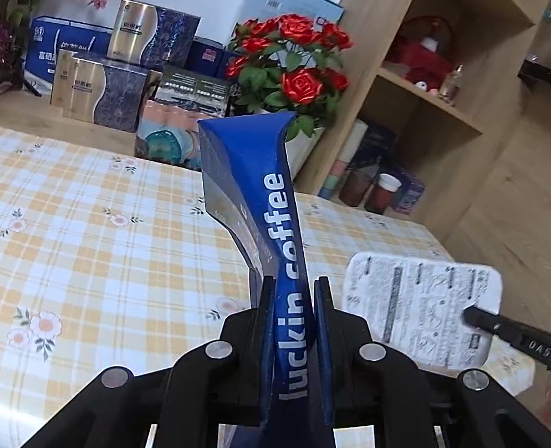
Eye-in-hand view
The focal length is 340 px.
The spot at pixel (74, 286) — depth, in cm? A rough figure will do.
Looks like 37 cm.
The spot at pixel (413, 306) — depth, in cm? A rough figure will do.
Looks like 32 cm.
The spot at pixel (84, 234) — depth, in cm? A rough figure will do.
Looks like 45 cm.
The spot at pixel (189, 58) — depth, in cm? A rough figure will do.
Looks like 82 cm.
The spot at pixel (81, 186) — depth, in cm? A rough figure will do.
Looks like 52 cm.
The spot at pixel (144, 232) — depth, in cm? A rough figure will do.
Looks like 51 cm.
